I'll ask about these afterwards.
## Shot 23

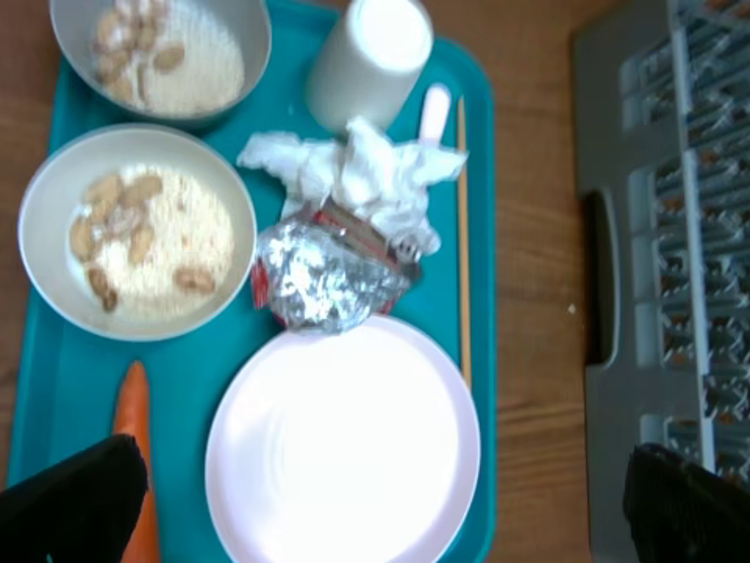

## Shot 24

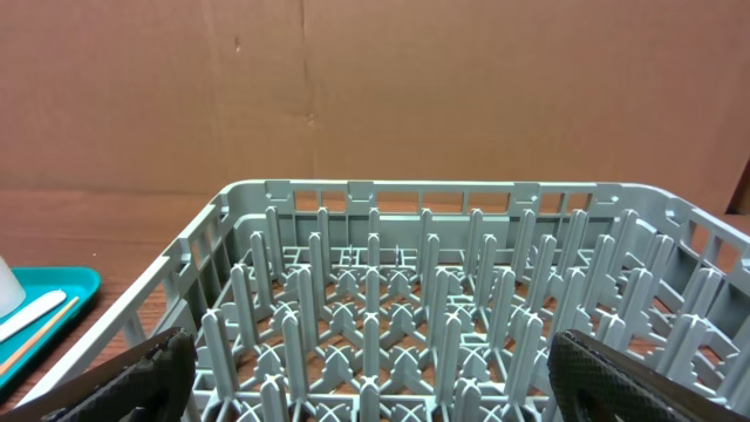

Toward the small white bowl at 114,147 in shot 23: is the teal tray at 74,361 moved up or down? Up.
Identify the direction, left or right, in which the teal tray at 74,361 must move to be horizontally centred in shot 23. Right.
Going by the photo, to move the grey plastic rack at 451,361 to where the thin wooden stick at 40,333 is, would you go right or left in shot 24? Left.
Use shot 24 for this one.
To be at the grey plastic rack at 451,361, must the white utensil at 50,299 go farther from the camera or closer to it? Closer.
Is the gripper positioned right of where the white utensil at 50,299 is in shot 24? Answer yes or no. Yes.
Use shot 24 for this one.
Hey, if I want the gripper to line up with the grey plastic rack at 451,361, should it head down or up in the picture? Down.
